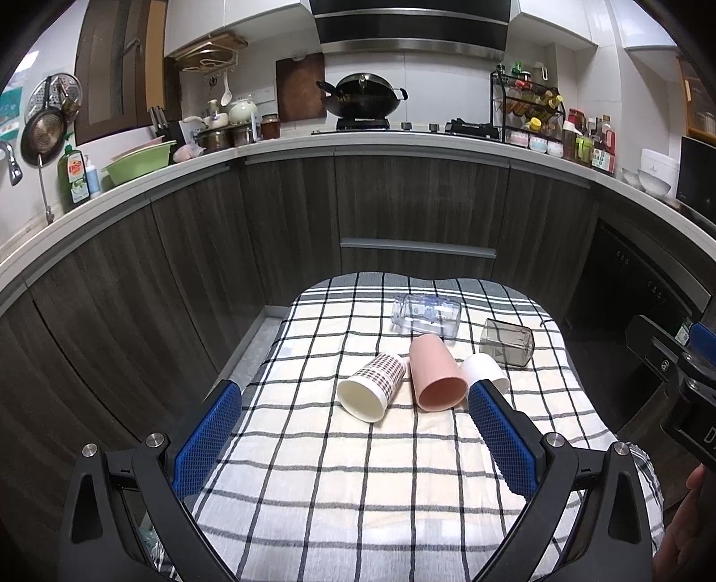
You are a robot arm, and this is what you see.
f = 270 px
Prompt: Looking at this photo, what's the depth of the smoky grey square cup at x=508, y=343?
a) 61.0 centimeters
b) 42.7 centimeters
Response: b) 42.7 centimeters

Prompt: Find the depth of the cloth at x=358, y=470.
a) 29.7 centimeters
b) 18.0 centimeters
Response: a) 29.7 centimeters

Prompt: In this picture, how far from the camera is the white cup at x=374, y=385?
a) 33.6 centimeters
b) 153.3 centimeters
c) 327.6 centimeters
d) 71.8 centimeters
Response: a) 33.6 centimeters

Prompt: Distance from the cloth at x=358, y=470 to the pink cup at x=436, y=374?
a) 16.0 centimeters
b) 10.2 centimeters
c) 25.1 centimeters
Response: a) 16.0 centimeters

